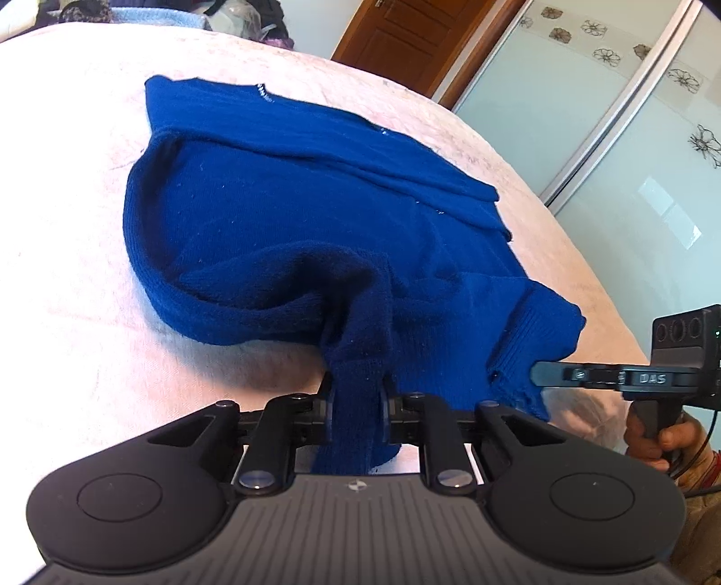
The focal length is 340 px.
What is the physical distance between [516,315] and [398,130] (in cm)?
41.0

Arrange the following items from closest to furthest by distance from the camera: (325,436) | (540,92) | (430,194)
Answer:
1. (325,436)
2. (430,194)
3. (540,92)

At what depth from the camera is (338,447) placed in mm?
120

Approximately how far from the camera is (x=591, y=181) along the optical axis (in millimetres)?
828

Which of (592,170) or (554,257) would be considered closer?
(554,257)

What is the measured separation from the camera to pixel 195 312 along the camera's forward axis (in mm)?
132

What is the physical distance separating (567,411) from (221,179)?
0.335 meters

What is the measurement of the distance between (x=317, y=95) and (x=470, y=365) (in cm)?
46.7

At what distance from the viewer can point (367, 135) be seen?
0.383 meters

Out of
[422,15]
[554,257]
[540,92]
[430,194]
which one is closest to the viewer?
[430,194]

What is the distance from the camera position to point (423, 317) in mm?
179

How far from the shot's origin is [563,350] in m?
0.228

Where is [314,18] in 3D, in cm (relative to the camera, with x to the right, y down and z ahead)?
(-29.3, -196.9, 174.0)

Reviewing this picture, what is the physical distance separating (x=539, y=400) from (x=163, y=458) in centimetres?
24.0

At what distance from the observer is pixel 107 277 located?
14.2 cm

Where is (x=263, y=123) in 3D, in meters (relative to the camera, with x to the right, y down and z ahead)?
(-0.091, -0.172, 0.289)

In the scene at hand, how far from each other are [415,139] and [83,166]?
45.7 cm

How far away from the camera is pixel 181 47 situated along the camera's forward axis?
1.323ft

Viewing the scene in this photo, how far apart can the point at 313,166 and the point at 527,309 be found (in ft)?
0.715

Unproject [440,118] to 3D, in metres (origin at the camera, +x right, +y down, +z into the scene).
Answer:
(0.212, -0.459, 0.747)

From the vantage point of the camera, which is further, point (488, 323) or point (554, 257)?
point (554, 257)

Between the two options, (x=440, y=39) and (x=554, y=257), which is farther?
(x=440, y=39)

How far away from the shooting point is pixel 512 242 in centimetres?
41.6
